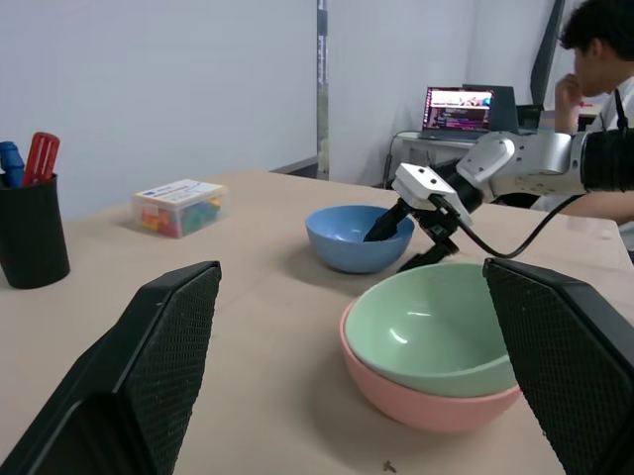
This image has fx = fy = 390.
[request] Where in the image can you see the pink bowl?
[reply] [426, 401]
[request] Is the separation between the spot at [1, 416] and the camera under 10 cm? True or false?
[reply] False
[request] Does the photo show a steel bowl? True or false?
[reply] False
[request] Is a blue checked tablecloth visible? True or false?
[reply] False
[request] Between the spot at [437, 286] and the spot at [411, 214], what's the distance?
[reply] 12.3 cm
